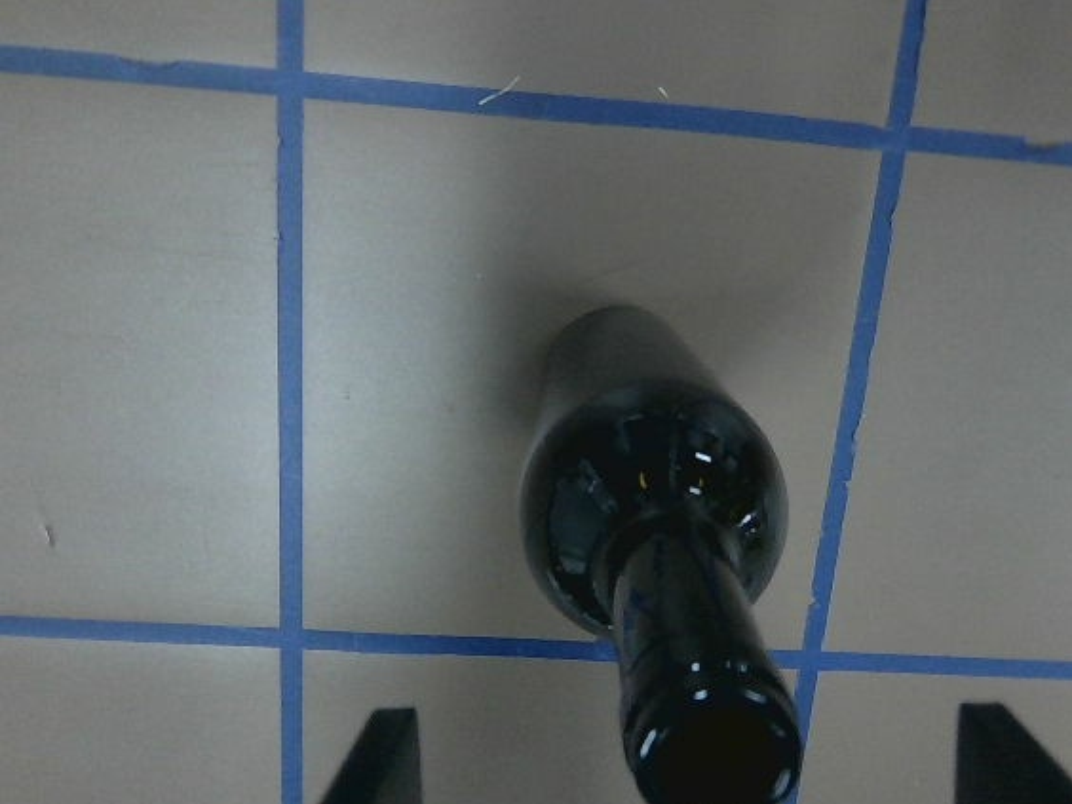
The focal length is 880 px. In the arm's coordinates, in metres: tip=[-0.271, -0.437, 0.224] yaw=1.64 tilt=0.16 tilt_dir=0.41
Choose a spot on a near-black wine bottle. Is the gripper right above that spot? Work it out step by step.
Near-black wine bottle: pixel (652, 506)
Going straight down, the gripper lands at: (681, 725)
Offset right in the image: about 0.000 m
Offset up in the image: about 0.022 m
Image right, in the arm's axes = (cos(yaw), sin(yaw)) = (cos(1.64), sin(1.64)) = (-0.069, 0.998)
Image up, in the arm's axes = (-sin(yaw), cos(yaw)) = (-0.998, -0.069)
Move = offset right * image right + offset up * image up = 0.000 * (-0.069, 0.998) + 0.022 * (-0.998, -0.069) = (-0.022, -0.002) m
Target = tip + move = (-0.271, -0.437) + (-0.022, -0.002) = (-0.293, -0.439) m
Length of the move = sqrt((-0.022)^2 + (-0.002)^2) = 0.022 m
Lined up (within 0.02 m)? 0.022 >= 0.02, so no
